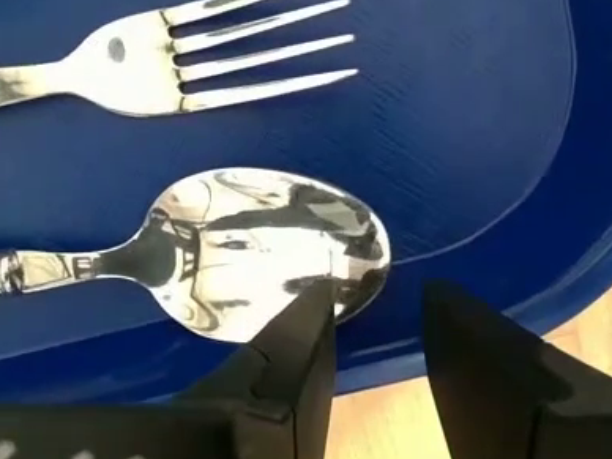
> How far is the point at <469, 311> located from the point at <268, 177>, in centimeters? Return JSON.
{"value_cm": 5.5}
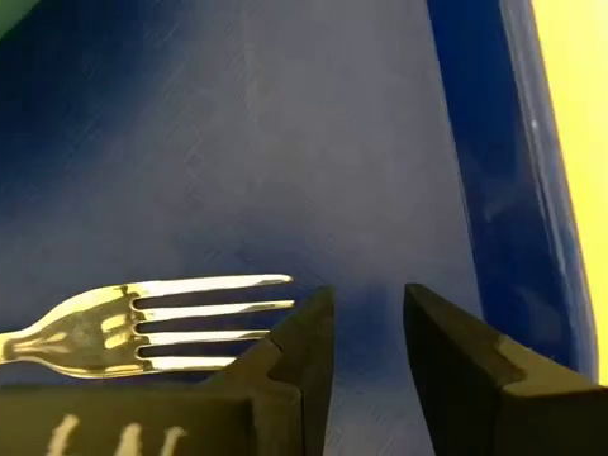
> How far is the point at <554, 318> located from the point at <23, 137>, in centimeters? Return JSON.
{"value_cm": 15.2}
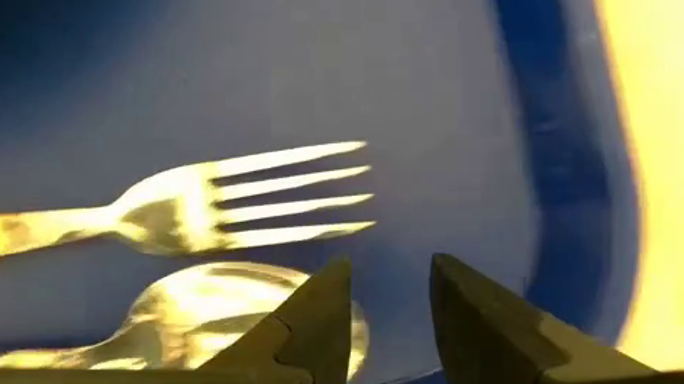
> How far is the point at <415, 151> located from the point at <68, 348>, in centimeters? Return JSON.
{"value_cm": 11.1}
